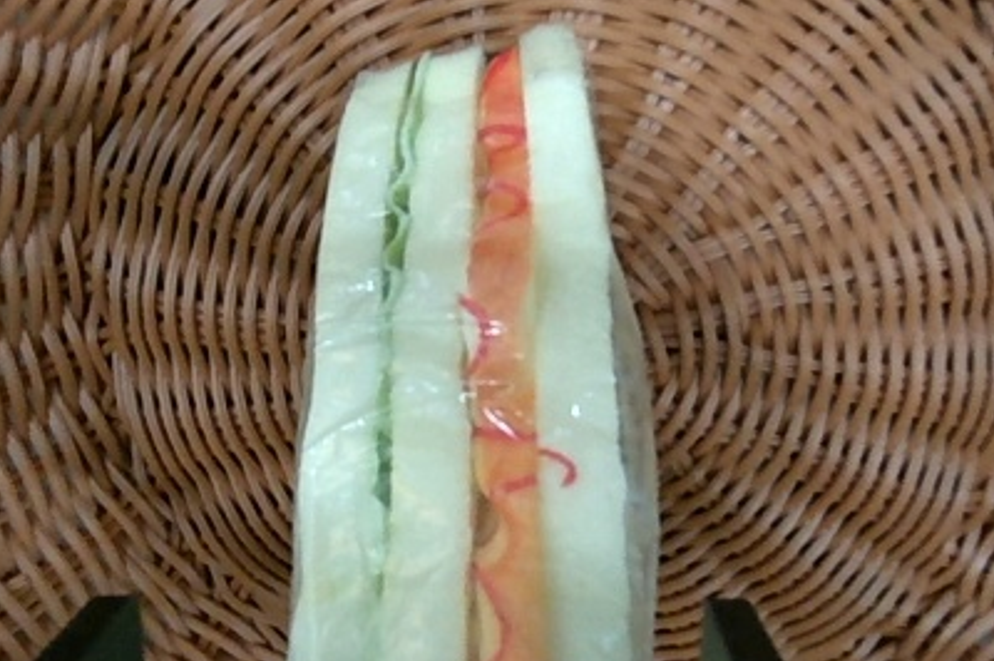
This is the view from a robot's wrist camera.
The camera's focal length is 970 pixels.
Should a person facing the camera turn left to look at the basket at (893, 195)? yes
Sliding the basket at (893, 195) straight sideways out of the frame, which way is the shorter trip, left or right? right
